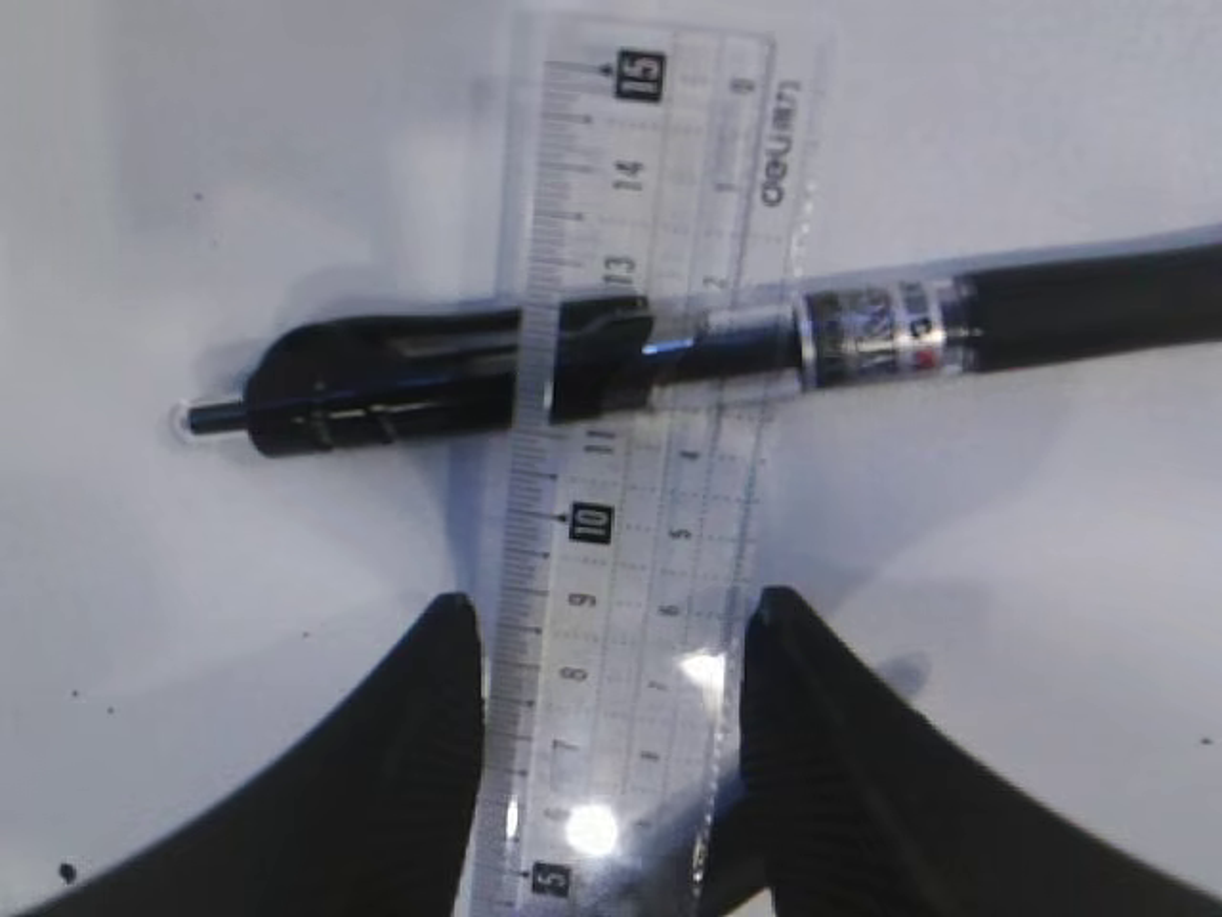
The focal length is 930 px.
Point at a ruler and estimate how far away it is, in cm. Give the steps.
Position in the image: (642, 167)
Edges: (509, 463), (753, 481)
Apparent size = √((753 − 509)² + (481 − 463)²) = 245 px
Physical size ≈ 2.9 cm
Depth = focal length × physical size ÷ apparent size = 930 × 2.9 ÷ 245 = 11.0 cm
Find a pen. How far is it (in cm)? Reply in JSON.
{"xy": [371, 381], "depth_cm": 11.0}
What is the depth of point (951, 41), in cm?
10.3
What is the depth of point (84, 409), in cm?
12.1
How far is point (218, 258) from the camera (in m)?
0.12
